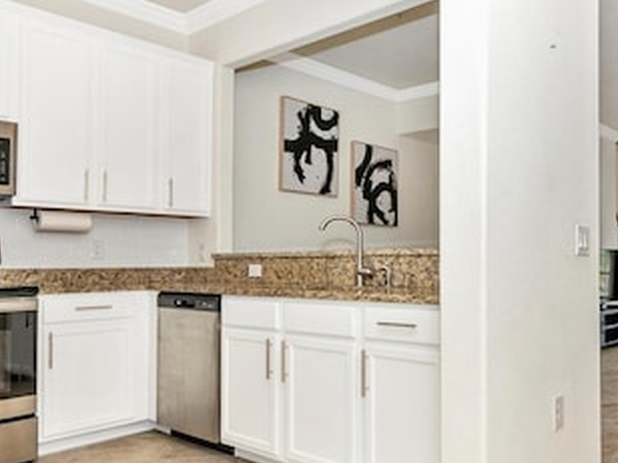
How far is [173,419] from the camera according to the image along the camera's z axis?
352 centimetres

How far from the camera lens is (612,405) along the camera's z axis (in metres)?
3.86

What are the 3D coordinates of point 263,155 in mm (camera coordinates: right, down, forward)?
(-313, -573, 4895)

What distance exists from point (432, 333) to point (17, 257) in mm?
2534

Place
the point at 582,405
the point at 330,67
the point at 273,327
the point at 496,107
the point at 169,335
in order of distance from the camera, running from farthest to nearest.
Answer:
the point at 330,67 > the point at 169,335 > the point at 273,327 > the point at 582,405 > the point at 496,107

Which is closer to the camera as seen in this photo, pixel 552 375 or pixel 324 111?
pixel 552 375

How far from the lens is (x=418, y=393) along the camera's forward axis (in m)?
2.23

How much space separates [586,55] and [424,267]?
3.50 ft

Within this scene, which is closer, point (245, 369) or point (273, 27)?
point (245, 369)

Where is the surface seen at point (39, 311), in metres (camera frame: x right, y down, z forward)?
(-1.31, 0.41, 3.32)

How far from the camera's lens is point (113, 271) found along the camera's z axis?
154 inches

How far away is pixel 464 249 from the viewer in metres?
1.83

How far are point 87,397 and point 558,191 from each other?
2.65 metres

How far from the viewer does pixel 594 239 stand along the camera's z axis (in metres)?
2.35

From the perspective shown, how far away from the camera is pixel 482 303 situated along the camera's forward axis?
1.77 m

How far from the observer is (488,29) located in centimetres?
182

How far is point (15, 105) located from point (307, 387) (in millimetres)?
2081

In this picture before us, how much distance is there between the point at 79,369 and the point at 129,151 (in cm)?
125

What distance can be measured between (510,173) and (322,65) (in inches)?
141

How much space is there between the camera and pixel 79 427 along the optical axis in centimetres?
342

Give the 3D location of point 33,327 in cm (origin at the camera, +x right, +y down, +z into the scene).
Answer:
(-132, 48, 327)

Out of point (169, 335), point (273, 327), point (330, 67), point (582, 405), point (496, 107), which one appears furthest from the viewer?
point (330, 67)

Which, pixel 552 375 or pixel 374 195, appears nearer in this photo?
pixel 552 375
